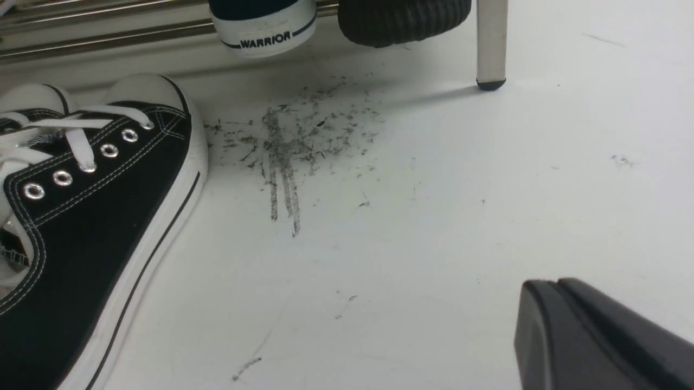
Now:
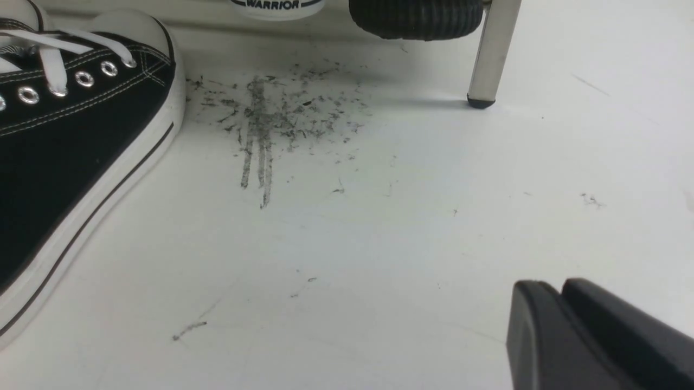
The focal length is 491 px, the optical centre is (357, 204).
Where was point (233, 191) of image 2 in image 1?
[265, 225]
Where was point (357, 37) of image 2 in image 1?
[358, 46]
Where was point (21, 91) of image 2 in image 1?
[56, 176]
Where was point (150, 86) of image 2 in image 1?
[171, 142]
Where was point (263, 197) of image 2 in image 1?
[293, 226]
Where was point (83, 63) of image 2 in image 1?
[106, 135]
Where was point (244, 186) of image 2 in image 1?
[274, 218]
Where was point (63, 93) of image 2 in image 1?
[92, 168]
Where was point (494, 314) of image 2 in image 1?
hidden
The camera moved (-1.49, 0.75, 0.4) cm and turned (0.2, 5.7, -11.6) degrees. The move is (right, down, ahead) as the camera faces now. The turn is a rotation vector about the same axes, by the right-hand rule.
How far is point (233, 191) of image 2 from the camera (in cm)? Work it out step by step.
Same point in image 1: (265, 225)
Lens distortion: small
With the camera's turn undone = (265, 225) rotated by (-0.2, -5.7, 11.6) degrees = (211, 203)
Disparity in x = 211 - 233 = -22 px
Pixels from centre = 211 - 357 = -146 px
Depth = (focal length * move right - pixels from centre * move ahead) / disparity = (491 * (-1.49) - (-146) * 0.4) / (-22) = (-731.59 - (-58.4)) / (-22) = -673.19 / (-22) = 30.6 cm
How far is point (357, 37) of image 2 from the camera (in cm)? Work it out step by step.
Same point in image 1: (358, 46)
Lens distortion: small
With the camera's turn undone = (358, 46) rotated by (-0.2, -5.7, 11.6) degrees = (341, 46)
Disparity in x = 341 - 357 = -16 px
Pixels from centre = 341 - 357 = -16 px
Depth = (focal length * move right - pixels from centre * move ahead) / disparity = (491 * (-1.49) - (-16) * 0.4) / (-16) = (-731.59 - (-6.4)) / (-16) = -725.19 / (-16) = 45.3 cm
